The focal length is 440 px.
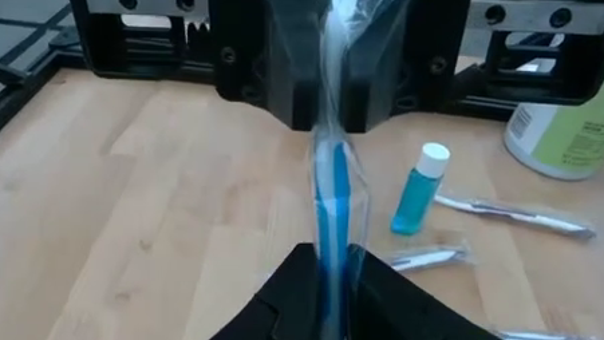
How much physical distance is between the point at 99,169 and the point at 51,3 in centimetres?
274.4

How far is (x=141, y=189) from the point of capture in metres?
0.41

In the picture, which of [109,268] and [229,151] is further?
[229,151]

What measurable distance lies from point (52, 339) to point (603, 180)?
56.3 cm

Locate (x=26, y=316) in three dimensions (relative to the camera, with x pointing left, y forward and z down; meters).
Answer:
(0.199, 0.301, 0.106)

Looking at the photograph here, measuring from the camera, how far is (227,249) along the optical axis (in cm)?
36.6

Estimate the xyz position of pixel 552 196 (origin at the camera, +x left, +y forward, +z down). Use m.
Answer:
(-0.264, 0.464, 0.028)

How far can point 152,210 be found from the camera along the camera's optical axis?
0.39 meters

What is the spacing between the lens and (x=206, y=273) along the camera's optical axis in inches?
13.65

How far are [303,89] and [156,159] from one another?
386 mm

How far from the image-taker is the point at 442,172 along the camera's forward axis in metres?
0.36

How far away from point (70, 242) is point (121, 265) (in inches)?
2.01

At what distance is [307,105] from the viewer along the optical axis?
8.6cm

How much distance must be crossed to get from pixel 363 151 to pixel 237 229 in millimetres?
179

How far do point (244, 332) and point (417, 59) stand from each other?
0.10 meters

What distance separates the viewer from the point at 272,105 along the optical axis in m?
0.11

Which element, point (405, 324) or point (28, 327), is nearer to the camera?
point (405, 324)

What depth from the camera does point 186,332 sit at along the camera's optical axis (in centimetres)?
30.8

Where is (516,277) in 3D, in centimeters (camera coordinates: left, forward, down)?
(-18.6, 37.8, 9.4)

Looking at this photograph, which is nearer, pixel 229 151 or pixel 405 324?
pixel 405 324

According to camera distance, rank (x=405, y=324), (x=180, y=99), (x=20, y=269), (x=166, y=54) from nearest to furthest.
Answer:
(x=405, y=324) → (x=166, y=54) → (x=20, y=269) → (x=180, y=99)

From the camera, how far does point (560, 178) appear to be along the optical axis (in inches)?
19.10

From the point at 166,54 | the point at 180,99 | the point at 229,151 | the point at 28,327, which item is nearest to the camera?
the point at 166,54
